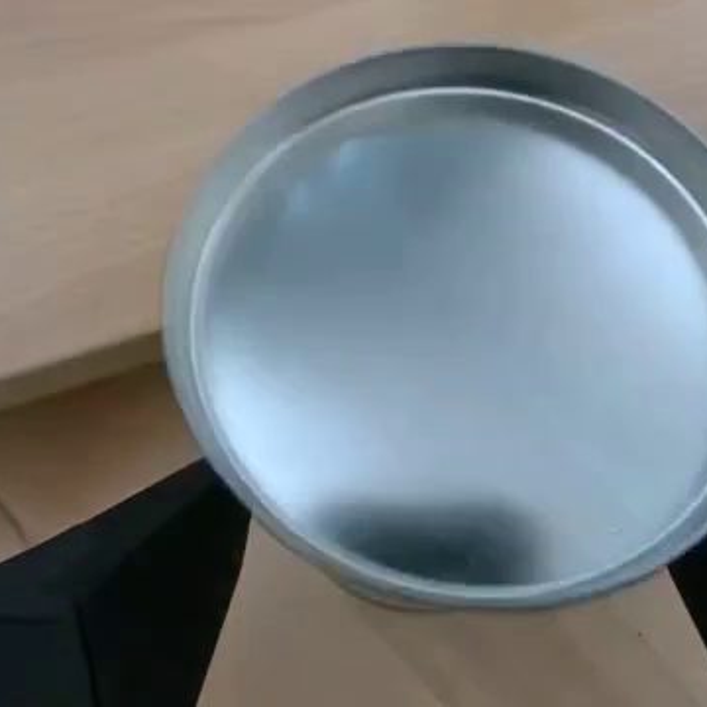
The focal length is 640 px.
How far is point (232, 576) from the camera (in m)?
0.095
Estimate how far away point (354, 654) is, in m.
0.146
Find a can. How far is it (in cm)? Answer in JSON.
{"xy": [476, 313], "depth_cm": 8.2}
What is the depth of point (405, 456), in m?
0.075
